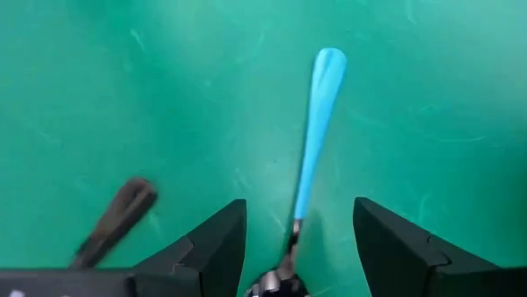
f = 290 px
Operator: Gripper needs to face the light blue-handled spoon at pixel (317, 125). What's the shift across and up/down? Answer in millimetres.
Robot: Right by 17 mm, up by 18 mm
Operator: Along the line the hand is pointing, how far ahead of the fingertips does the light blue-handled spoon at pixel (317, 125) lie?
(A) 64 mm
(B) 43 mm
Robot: (A) 64 mm
